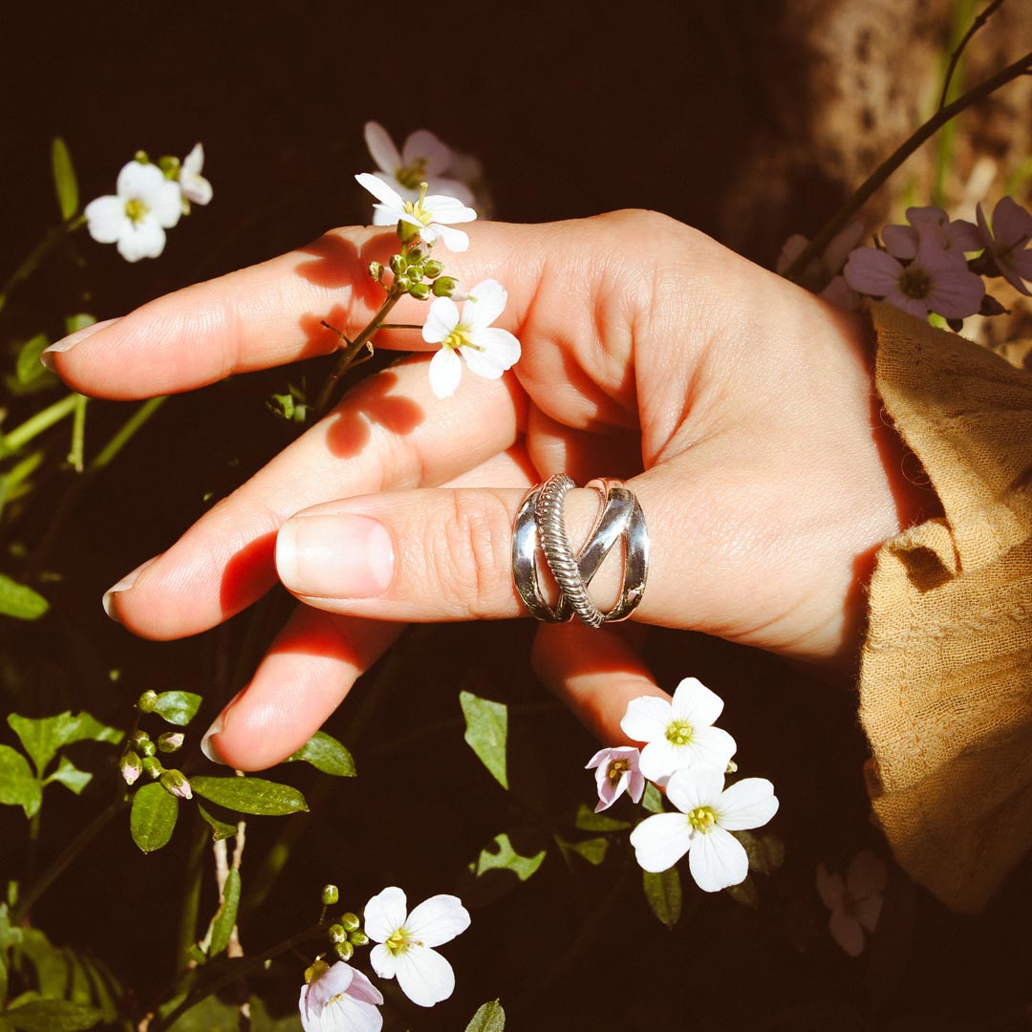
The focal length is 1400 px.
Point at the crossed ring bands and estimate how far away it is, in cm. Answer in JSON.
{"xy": [590, 557], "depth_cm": 21.1}
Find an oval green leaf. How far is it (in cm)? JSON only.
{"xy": [249, 795], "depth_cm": 21.4}
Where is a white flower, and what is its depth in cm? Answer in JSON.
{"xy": [705, 827], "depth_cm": 21.4}
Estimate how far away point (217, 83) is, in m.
0.31
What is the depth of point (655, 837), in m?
0.21
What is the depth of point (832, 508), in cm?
22.3
